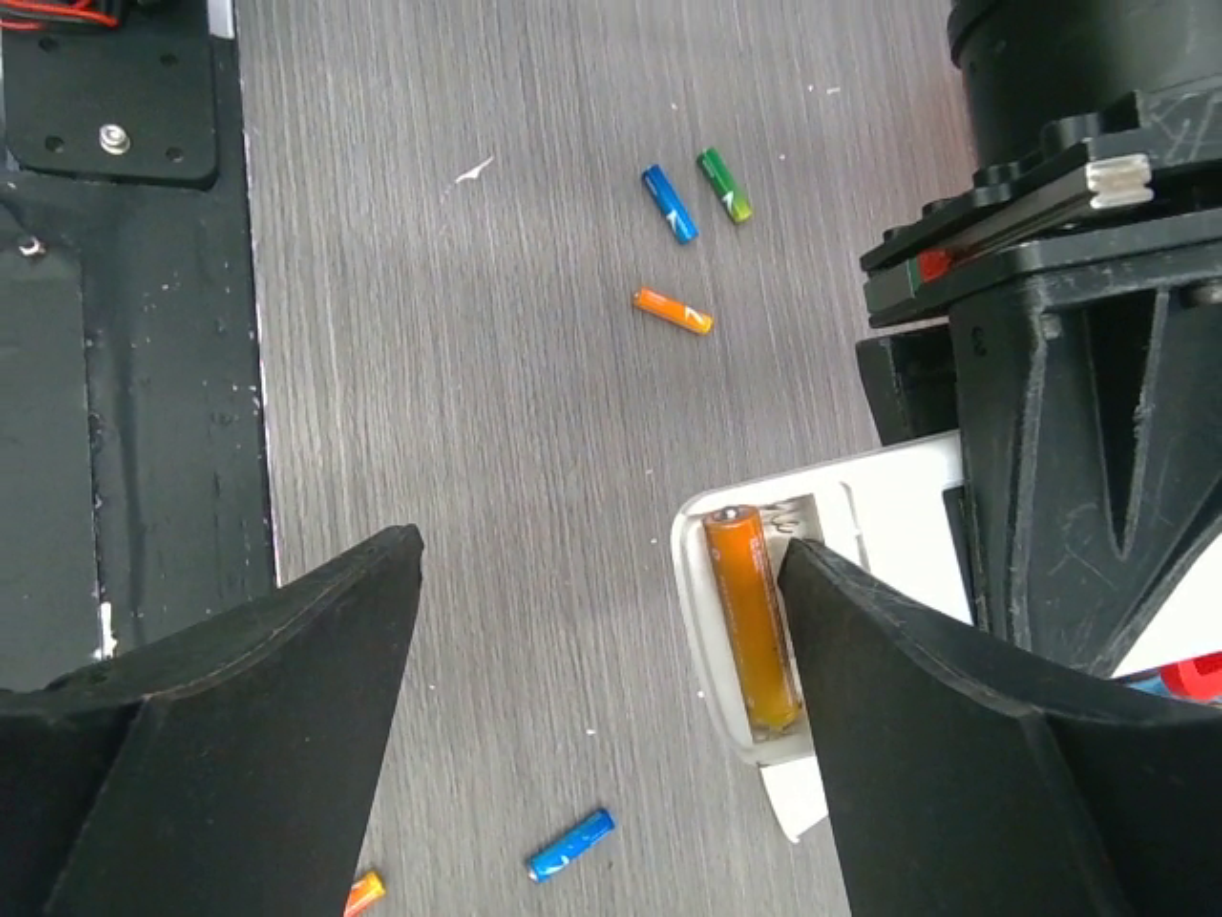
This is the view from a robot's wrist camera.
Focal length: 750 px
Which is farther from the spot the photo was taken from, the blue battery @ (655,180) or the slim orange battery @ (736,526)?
The blue battery.
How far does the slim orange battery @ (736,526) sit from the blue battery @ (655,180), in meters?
It's about 0.294 m.
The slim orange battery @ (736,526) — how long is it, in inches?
1.7 in, roughly.
